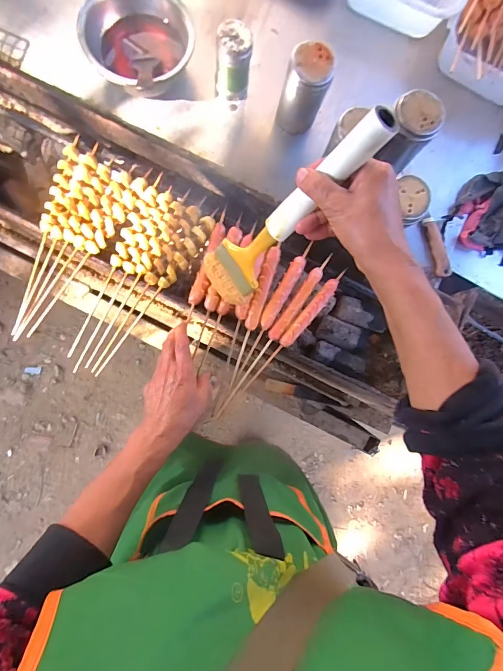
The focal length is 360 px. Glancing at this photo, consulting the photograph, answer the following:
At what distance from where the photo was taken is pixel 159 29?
51.6cm

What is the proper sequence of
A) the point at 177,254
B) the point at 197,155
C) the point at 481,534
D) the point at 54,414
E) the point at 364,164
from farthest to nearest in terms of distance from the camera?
1. the point at 54,414
2. the point at 197,155
3. the point at 177,254
4. the point at 364,164
5. the point at 481,534

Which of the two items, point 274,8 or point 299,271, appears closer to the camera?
point 299,271

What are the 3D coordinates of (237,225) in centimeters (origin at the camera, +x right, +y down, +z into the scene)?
(-2.1, -16.2, 52.1)

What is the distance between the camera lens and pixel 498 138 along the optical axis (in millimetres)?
627

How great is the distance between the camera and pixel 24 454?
117.6cm

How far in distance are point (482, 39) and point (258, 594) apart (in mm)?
779

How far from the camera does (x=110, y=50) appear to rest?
0.517 metres

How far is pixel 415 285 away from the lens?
284mm

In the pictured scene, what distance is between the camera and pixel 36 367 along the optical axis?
121.4cm

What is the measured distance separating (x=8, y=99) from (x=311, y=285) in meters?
0.578

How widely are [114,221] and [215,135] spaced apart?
0.222 m

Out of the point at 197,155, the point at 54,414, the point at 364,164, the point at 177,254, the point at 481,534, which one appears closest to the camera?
the point at 481,534

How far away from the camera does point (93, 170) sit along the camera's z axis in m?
0.506

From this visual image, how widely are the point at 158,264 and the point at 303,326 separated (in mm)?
226

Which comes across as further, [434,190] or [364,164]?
[434,190]

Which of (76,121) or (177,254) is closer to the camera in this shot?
(177,254)

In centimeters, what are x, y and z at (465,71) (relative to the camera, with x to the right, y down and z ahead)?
(32.9, -40.5, 54.6)

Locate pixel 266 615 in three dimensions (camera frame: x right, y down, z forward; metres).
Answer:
(0.011, 0.205, 0.260)

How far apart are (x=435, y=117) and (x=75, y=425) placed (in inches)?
49.88

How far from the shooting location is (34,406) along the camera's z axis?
1.194m

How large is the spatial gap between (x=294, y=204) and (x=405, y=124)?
0.804ft

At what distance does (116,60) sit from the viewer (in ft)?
1.718
